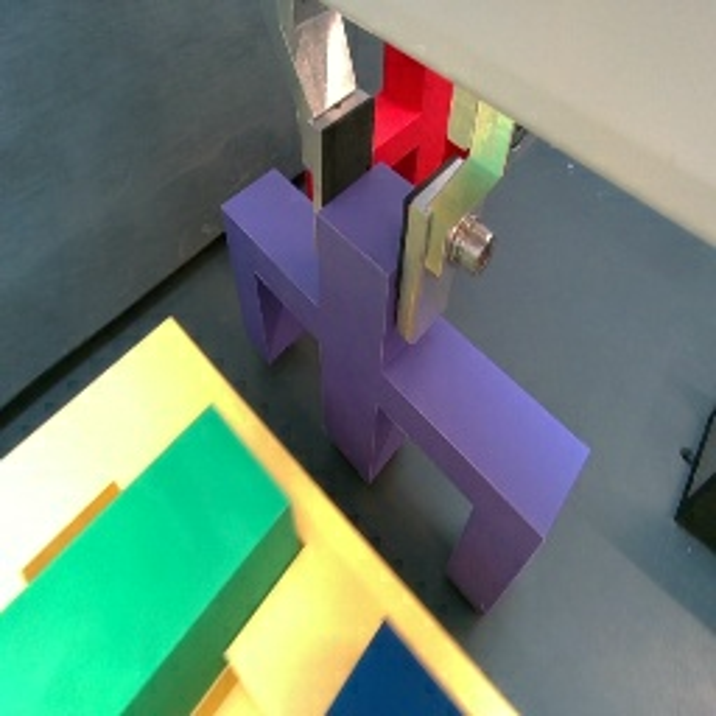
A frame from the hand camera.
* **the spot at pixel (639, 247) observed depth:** 294 millimeters.
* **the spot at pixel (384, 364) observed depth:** 164 millimeters.
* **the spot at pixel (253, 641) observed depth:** 129 millimeters.
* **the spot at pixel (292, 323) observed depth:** 241 millimeters.
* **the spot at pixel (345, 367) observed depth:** 185 millimeters.
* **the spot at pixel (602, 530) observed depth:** 201 millimeters.
